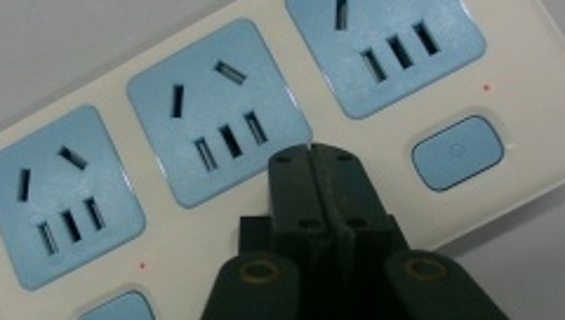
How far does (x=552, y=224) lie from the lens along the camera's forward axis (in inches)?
5.21

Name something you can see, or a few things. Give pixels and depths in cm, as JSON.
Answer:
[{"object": "cream power strip", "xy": [526, 154], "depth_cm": 10.7}]

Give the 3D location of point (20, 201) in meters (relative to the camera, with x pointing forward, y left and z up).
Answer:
(0.119, 0.062, -0.010)

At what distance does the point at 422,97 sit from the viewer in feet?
0.365

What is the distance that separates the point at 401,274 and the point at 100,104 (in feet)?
0.272

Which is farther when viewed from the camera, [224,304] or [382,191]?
[382,191]

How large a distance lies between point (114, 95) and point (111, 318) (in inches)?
2.02

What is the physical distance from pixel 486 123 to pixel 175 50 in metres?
0.072

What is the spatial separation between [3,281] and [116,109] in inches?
1.89

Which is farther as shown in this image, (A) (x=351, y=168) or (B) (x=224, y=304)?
(A) (x=351, y=168)

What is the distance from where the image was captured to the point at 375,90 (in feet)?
0.369

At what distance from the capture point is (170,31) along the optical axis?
0.152 meters

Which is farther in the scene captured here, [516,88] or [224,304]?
[516,88]

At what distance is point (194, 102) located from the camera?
0.384 ft

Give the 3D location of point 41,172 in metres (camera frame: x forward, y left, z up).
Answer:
(0.119, 0.057, -0.003)

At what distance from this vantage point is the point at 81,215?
11.7cm

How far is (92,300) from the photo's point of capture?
4.50 inches

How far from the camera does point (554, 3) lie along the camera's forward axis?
0.140 meters
